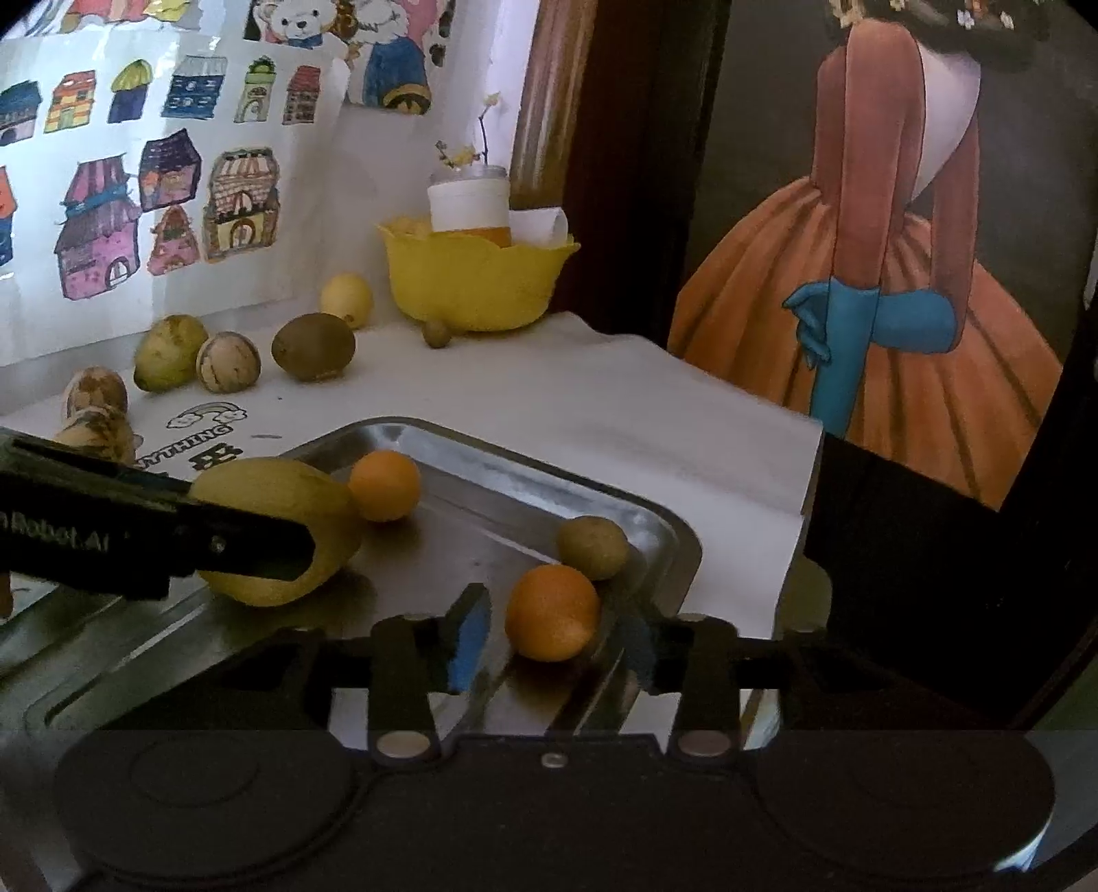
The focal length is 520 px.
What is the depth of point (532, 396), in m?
0.38
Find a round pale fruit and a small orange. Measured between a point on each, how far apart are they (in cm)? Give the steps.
Round pale fruit: at (348, 298), depth ≈ 44.0 cm
Small orange: at (554, 605), depth ≈ 15.8 cm
Difference across the image ≈ 28.3 cm
Depth difference = 44.0 - 15.8 = 28.2 cm
Total distance = sqrt(difference across the image^2 + depth difference^2) = sqrt(28.3^2 + 28.2^2) = 40.0 cm
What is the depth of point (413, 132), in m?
0.47
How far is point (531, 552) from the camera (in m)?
0.23
